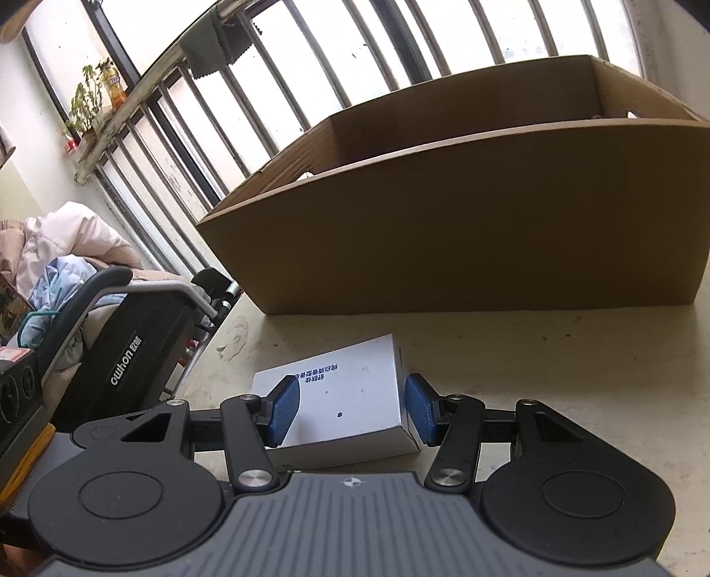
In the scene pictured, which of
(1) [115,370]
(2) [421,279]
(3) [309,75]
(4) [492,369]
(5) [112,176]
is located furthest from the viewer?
(5) [112,176]

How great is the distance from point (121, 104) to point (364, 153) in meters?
0.954

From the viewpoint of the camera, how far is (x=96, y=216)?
489mm

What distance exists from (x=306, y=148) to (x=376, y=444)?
35.7cm

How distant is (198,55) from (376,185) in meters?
0.784

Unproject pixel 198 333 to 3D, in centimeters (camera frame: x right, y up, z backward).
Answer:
(-27.4, -5.2, -54.5)

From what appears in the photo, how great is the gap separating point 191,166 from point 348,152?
70.9 centimetres

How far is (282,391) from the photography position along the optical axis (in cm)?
11.6

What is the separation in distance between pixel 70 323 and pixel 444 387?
44.1cm

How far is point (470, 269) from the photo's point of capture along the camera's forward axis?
0.184 meters

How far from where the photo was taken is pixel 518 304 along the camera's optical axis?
0.189 meters

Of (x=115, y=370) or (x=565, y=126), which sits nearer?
(x=565, y=126)

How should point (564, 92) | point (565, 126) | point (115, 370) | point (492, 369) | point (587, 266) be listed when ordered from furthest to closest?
point (115, 370)
point (564, 92)
point (492, 369)
point (587, 266)
point (565, 126)

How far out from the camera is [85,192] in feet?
3.489

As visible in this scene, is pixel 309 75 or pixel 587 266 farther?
pixel 309 75

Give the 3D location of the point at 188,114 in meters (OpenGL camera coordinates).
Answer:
(-0.478, 0.557, -0.769)

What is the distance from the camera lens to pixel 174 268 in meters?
1.297

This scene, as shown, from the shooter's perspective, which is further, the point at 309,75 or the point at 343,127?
the point at 309,75

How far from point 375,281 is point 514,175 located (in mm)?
119

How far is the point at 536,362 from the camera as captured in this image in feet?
0.536

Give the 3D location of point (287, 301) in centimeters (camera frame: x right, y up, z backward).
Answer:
(-5.6, 0.2, -28.5)

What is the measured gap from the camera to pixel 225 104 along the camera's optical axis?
72.3cm

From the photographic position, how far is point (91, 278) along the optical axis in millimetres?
349
